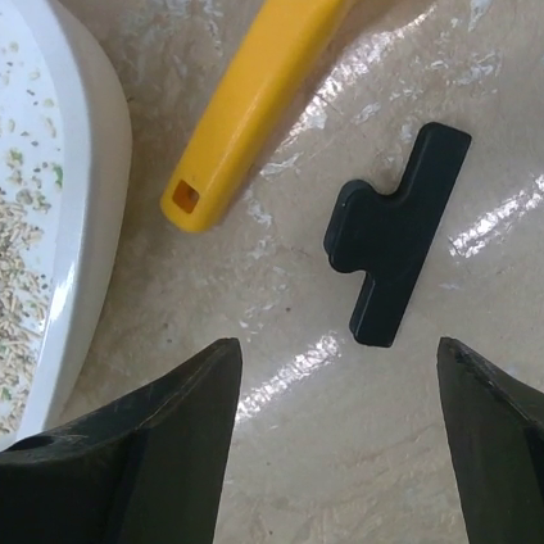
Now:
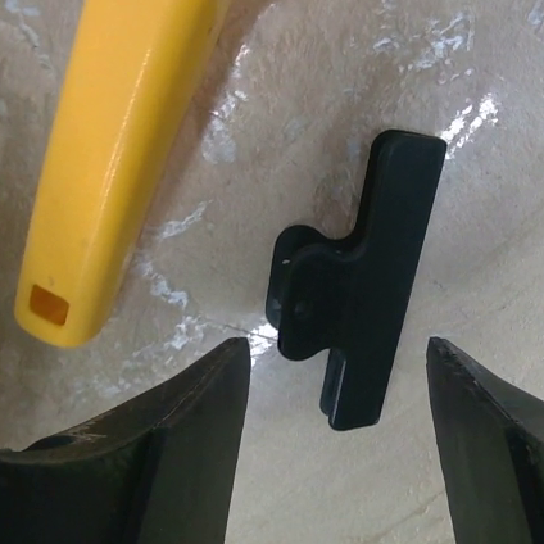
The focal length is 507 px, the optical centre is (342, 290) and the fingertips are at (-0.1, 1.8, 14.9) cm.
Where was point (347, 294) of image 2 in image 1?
[384, 232]
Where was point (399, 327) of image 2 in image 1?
[418, 272]
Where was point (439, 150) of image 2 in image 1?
[466, 142]
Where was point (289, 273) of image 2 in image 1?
[345, 213]
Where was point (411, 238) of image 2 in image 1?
[436, 202]
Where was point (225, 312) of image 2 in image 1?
[295, 236]
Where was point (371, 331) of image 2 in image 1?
[396, 266]
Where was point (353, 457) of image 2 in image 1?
[367, 375]
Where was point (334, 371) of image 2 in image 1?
[366, 290]
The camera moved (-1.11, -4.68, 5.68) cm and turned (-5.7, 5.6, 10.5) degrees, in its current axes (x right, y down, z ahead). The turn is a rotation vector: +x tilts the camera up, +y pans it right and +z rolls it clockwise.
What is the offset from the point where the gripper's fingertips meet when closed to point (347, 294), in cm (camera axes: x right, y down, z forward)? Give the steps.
Same point in image 1: (384, 232)
Lens distortion: small
With the camera's turn undone = (384, 232) rotated by (5.7, -5.6, -10.5) degrees = (319, 178)
Disparity in y = 178 − 294 = -116 px
Pixels from centre = 178 − 290 = -112 px
Depth = (focal length × move down − pixels from centre × move ahead) / disparity = (507 × (-4.68) − (-112) × 5.68) / (-116) = (-2372.76 − (-636.16)) / (-116) = -1736.6 / (-116) = 15.0 cm
Right of the camera = (x − centre x) × depth / focal length = (347 − 342) × 15.0 / 507 = 0.1 cm
Down from the camera = (y − centre y) × depth / focal length = (294 − 290) × 15.0 / 507 = 0.1 cm
Offset = (right, down, depth) − fingertips = (0.1, 0.1, 15.0) − (-0.1, 1.8, 14.9) = (0.2, -1.7, 0.1) cm
If I closed now, would that point be between the fingertips? maybe
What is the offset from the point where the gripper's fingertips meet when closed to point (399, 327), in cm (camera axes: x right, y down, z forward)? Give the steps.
Same point in image 1: (418, 272)
Lens distortion: small
With the camera's turn undone = (418, 272) rotated by (5.7, -5.6, -10.5) degrees = (359, 213)
Disparity in y = 213 − 327 = -114 px
Pixels from centre = 213 − 290 = -77 px
Depth = (focal length × move down − pixels from centre × move ahead) / disparity = (507 × (-4.68) − (-77) × 5.68) / (-114) = (-2372.76 − (-437.36)) / (-114) = -1935.4 / (-114) = 17.0 cm
Right of the camera = (x − centre x) × depth / focal length = (399 − 342) × 17.0 / 507 = 1.9 cm
Down from the camera = (y − centre y) × depth / focal length = (327 − 290) × 17.0 / 507 = 1.2 cm
Offset = (right, down, depth) − fingertips = (1.9, 1.2, 17.0) − (-0.1, 1.8, 14.9) = (2.0, -0.6, 2.1) cm
If I closed now, would that point be between the fingertips? no
